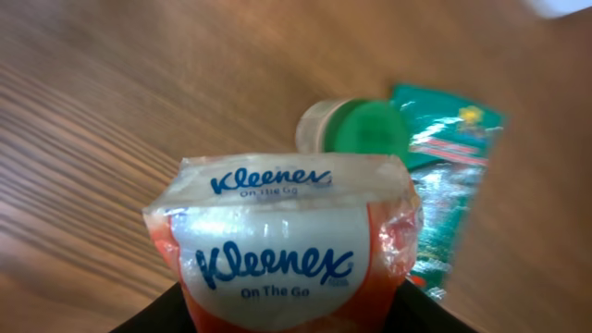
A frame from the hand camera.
Of the spot at pixel (563, 252) and the spot at pixel (67, 270), the one in front from the camera's view is the spot at pixel (67, 270).
Of the spot at pixel (544, 307) and the spot at pixel (462, 137), the more remote from the camera is the spot at pixel (544, 307).
In camera coordinates, the spot at pixel (331, 244) has a depth of 0.06m.
